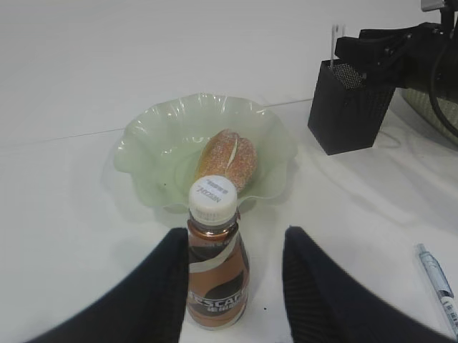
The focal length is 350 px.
The bread at <230, 156> is fixed. To meet it, should the white cap at <212, 193> go farther from the camera or closer to the camera? Reply with one of those two words.
farther
what move in the camera's directions, left/right, up/down and forward/back, gets the bread at <230, 156> to where the green wavy plate at <162, 143> is?
92 mm to the left; 19 mm up; 80 mm forward
Is the width of the white cap at <212, 193> too great for fingers that open to 60 mm? Yes or no?
no
